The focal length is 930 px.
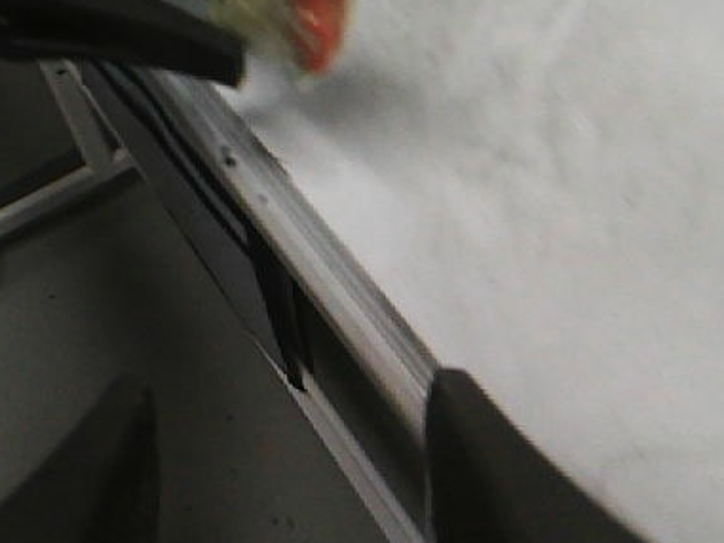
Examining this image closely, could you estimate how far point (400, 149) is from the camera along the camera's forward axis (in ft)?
0.89

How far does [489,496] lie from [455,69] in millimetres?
188

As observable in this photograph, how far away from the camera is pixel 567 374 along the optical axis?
242mm

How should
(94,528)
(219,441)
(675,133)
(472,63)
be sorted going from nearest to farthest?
(94,528) → (675,133) → (472,63) → (219,441)

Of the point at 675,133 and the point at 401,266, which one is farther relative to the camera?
the point at 401,266

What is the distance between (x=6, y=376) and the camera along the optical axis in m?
1.35

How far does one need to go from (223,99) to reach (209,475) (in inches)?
38.37

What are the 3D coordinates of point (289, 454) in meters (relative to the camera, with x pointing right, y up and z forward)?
(-0.093, -0.231, 1.202)

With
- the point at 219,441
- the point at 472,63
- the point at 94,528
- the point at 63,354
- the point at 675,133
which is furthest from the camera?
the point at 63,354

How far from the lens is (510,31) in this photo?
246mm

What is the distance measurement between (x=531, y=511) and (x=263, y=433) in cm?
116.2

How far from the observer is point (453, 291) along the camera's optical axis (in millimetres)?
262

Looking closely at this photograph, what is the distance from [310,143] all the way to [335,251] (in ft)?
0.12

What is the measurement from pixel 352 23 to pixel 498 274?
0.294 feet

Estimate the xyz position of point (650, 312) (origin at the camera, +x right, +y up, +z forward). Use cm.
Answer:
(6.8, -0.9, 22.8)

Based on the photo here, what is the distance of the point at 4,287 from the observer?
1.39 metres

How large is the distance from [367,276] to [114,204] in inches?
45.98

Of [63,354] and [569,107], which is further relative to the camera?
[63,354]

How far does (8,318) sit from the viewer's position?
1372 mm

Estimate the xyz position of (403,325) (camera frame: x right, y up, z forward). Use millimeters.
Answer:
(12, -15, 271)

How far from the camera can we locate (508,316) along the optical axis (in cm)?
25.2

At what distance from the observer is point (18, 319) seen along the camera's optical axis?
1.37 m

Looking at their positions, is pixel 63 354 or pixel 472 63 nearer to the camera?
pixel 472 63
